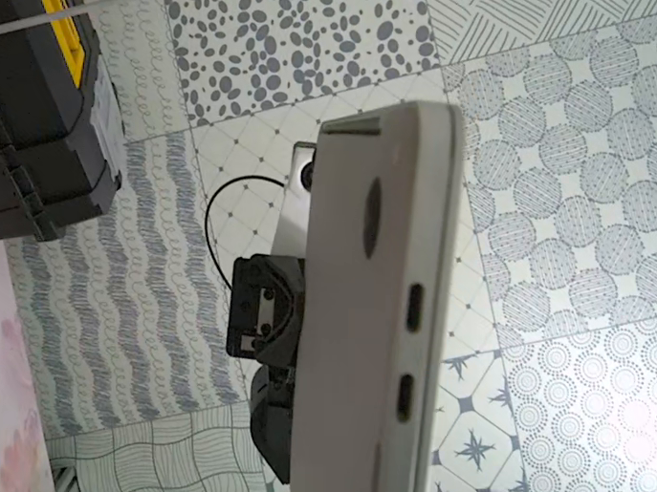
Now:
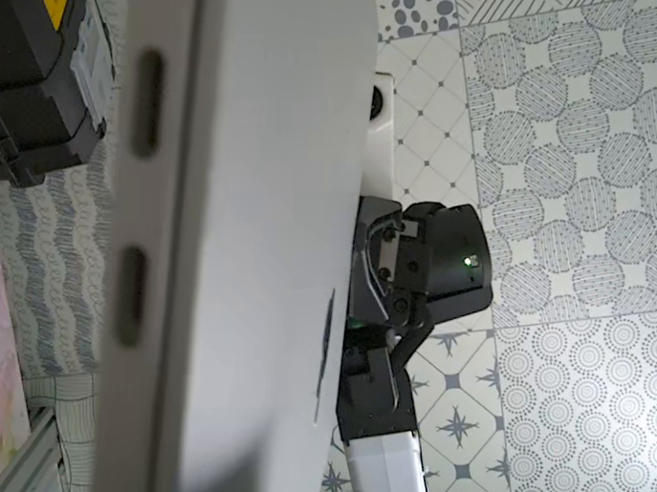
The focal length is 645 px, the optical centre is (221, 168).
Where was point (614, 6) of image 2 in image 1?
[578, 38]
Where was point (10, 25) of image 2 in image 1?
[37, 84]
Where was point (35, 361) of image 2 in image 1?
[54, 421]
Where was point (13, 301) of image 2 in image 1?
[30, 361]
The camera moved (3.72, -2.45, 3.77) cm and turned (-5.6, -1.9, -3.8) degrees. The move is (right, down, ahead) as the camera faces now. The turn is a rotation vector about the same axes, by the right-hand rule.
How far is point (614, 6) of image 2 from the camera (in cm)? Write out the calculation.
Same point in image 1: (578, 38)
Lens distortion: small, but non-square pixels can throw off triangulation
Depth by eye ≈ 73.1 cm
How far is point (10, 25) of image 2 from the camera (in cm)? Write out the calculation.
Same point in image 1: (37, 84)
Lens distortion: small, but non-square pixels can throw off triangulation
Depth by eye ≈ 54.2 cm
